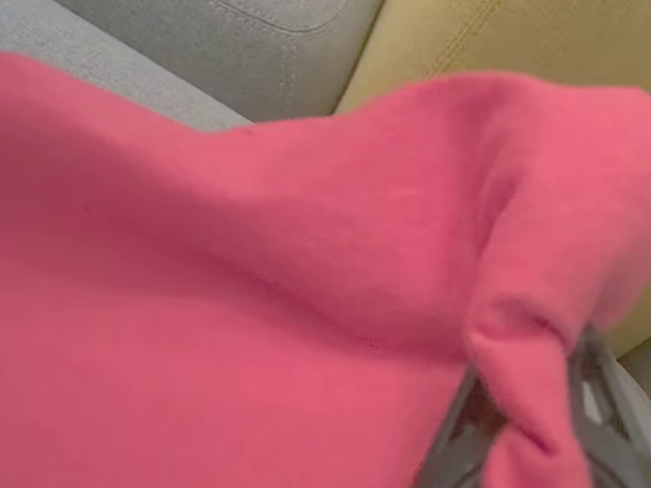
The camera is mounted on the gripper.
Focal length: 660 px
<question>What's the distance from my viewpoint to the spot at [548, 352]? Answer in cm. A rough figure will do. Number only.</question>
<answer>8</answer>
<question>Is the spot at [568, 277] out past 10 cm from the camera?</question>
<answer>No</answer>
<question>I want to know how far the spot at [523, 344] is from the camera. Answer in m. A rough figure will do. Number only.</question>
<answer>0.08</answer>
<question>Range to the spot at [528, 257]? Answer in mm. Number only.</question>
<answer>80</answer>
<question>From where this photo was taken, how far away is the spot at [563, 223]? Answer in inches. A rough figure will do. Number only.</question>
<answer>3</answer>
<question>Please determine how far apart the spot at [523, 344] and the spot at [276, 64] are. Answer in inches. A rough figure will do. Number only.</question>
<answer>18</answer>
